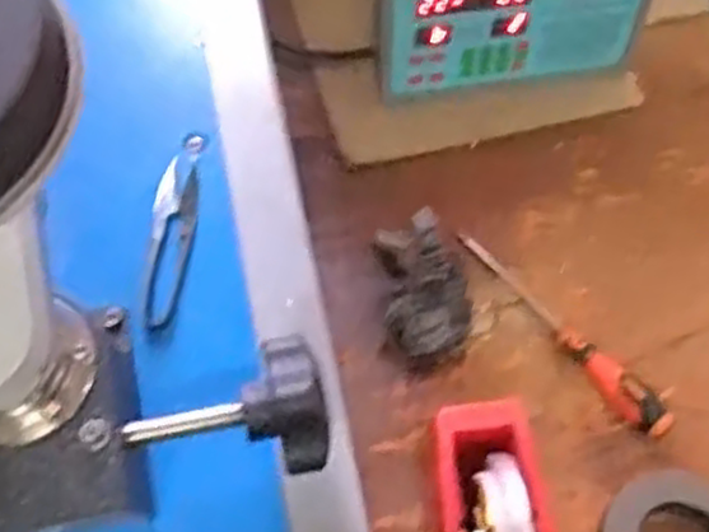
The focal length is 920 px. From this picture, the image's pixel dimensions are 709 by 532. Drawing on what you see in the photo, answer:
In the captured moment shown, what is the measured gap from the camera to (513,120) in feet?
2.682

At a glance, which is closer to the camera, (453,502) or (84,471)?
(84,471)

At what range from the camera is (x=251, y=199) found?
530mm

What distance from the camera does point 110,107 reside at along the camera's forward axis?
0.550m

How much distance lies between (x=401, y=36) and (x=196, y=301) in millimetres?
338

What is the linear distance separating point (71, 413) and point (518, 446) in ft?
0.973

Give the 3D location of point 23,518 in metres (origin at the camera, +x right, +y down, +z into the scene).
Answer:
(-0.143, 0.109, 0.397)

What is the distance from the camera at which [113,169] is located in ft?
1.740

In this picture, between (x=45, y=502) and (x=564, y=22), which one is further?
(x=564, y=22)

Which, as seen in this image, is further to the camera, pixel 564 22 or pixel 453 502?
pixel 564 22

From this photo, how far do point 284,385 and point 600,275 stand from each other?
0.406 m

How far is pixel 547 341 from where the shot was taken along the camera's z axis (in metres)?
0.719

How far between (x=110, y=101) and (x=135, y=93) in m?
0.016

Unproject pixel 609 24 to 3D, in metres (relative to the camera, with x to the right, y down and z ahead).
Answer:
(0.211, -0.200, 0.759)

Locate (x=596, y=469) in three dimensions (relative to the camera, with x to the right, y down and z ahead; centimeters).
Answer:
(17.7, 14.9, 66.9)

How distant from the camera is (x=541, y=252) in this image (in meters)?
0.753

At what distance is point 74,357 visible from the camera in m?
0.412

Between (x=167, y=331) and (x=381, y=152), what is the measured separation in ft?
1.147

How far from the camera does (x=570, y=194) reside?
30.97 inches

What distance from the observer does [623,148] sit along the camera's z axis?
31.35 inches

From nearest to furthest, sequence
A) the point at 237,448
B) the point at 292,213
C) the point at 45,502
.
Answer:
1. the point at 45,502
2. the point at 237,448
3. the point at 292,213

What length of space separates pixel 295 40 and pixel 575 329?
1.206 feet

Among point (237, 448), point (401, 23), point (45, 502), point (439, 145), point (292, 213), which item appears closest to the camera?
point (45, 502)
